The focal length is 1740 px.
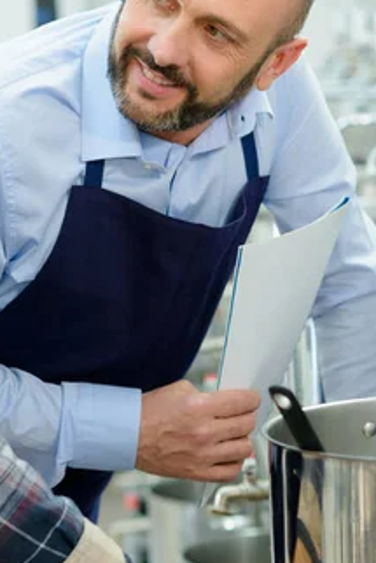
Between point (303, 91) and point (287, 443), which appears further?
point (303, 91)

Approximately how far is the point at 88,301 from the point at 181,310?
0.13 meters

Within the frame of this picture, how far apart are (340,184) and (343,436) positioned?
66 centimetres

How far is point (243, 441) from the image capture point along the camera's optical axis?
2129 millimetres

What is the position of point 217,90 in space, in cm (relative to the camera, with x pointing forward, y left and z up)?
(210, -4, 23)

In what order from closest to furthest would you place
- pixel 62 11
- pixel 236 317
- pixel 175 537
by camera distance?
pixel 236 317 → pixel 175 537 → pixel 62 11

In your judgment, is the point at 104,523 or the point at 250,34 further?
the point at 104,523

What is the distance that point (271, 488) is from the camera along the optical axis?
1.63 meters

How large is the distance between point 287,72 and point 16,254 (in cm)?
52

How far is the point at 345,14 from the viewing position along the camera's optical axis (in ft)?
23.3

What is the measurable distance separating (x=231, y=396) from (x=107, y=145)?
0.34 metres

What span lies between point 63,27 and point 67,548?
2.91ft

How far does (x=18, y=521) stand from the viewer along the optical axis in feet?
5.24

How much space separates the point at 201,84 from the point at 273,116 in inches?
9.9

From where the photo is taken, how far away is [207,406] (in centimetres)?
209

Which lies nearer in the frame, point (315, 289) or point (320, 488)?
point (320, 488)

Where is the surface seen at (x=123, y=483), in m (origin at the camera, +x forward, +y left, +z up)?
(4.36, 0.16, -0.51)

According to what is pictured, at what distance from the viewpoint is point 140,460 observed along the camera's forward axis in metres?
2.12

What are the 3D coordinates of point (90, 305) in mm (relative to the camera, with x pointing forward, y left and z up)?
(2117, 119, -29)

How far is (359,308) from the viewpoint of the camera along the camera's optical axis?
239 cm

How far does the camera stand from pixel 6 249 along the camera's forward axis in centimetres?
207

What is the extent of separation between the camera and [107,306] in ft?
6.96

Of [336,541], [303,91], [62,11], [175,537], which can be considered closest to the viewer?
[336,541]
